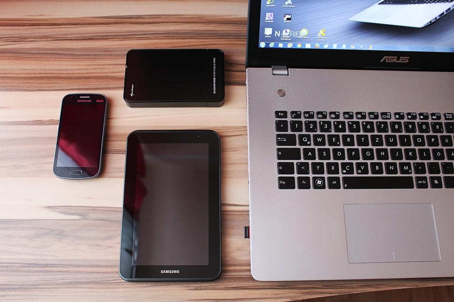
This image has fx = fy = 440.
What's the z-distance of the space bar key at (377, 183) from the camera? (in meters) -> 0.567 meters
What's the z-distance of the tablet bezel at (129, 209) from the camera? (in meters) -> 0.563 meters
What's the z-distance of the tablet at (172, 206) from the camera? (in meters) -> 0.562 meters
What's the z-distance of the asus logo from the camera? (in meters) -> 0.613 meters
